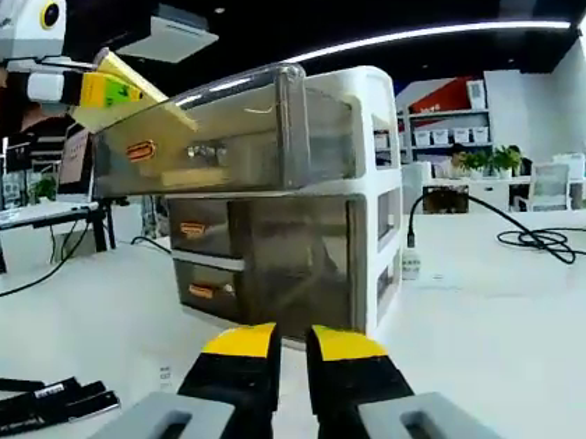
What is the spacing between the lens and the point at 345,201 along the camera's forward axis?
20.9 centimetres

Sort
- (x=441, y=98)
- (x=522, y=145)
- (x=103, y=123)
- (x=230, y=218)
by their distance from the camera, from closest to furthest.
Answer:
(x=103, y=123) < (x=230, y=218) < (x=522, y=145) < (x=441, y=98)

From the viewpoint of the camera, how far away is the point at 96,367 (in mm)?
194

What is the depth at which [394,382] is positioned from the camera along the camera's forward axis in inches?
2.78

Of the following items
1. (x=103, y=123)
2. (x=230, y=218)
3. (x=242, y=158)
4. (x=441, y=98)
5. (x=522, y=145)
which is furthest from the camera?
(x=441, y=98)

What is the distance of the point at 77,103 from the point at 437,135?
501.5 cm

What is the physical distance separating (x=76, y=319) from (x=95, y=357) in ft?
0.336

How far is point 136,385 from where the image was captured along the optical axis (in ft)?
0.571

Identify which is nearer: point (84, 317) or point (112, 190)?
point (112, 190)

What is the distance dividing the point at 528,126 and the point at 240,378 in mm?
5101

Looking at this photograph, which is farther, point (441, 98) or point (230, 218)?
point (441, 98)

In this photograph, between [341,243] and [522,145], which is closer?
[341,243]

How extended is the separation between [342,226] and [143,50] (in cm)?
372.6

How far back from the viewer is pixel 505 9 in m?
2.033

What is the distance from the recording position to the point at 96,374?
18.5 centimetres

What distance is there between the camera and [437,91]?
4169 millimetres

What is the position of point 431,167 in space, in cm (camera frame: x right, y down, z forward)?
(168.2, -60.6, 325.4)

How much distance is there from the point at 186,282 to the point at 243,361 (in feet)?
0.861

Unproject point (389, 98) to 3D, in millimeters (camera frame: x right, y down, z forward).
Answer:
(107, -132, 292)

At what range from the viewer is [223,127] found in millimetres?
139

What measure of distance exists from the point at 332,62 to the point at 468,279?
4.544 metres

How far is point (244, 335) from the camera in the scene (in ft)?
0.317

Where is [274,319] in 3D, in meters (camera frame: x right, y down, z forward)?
(-0.017, 0.092, 0.258)
